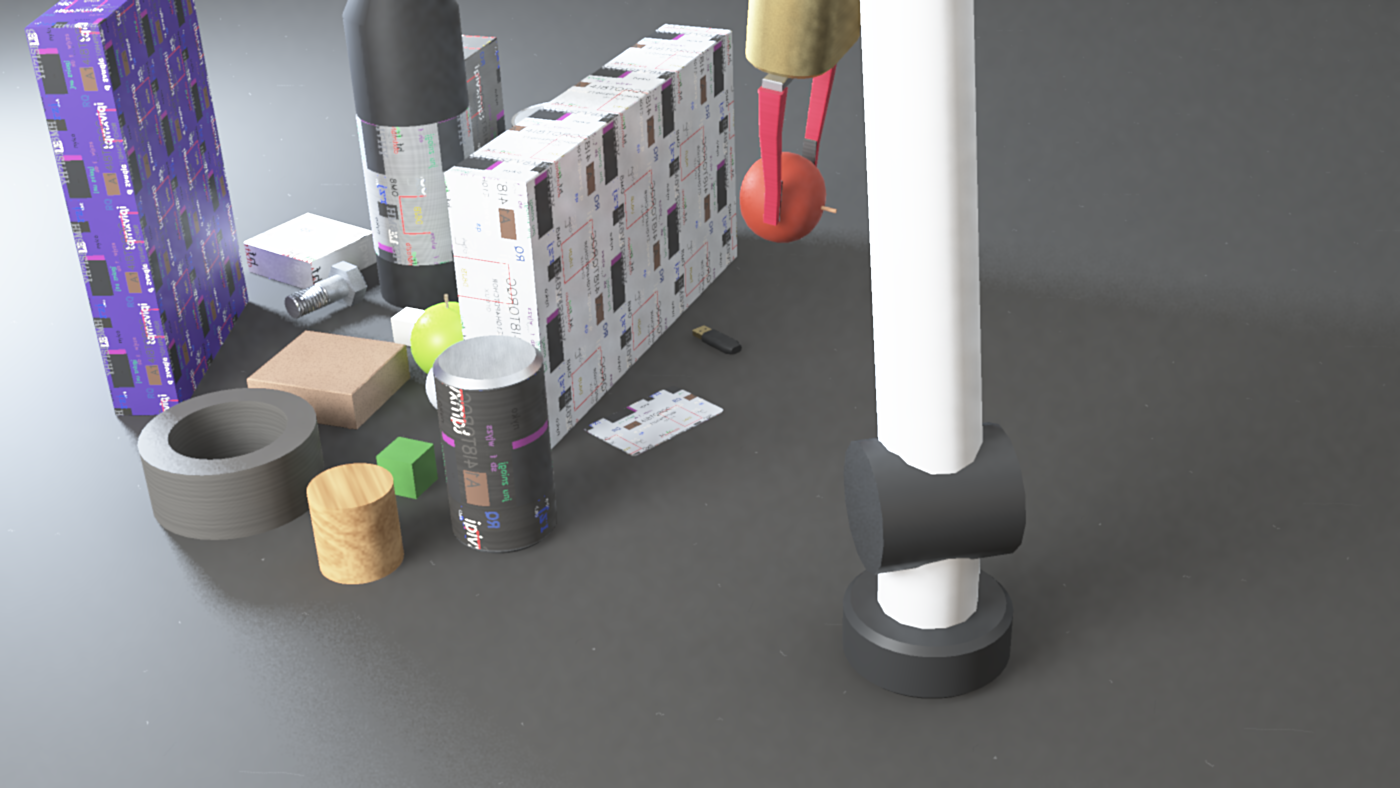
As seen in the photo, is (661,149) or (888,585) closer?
(888,585)

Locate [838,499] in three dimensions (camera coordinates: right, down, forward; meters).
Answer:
(0.089, 0.068, 1.053)

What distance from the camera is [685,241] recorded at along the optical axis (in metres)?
1.280

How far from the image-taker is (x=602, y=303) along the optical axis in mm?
1156

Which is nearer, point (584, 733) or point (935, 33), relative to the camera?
point (935, 33)

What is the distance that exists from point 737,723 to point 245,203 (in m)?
0.879

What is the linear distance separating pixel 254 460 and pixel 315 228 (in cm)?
42.2

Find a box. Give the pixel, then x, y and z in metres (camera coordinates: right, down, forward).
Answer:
[308, 250], at (-0.326, -0.119, 1.361)

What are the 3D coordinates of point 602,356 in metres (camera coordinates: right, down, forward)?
(-0.070, -0.027, 1.171)

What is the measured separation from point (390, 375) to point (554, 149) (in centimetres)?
22.7

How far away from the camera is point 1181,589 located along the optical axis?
0.956m

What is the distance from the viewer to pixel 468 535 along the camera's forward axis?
1.007 m

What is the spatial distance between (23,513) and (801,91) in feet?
3.210

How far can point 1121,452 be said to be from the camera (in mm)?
1092

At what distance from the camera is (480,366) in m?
0.967

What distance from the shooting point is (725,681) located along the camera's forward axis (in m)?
0.895

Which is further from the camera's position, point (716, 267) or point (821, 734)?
point (716, 267)

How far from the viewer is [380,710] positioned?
2.897 feet

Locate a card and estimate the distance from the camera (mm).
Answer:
(653,420), 1148 mm
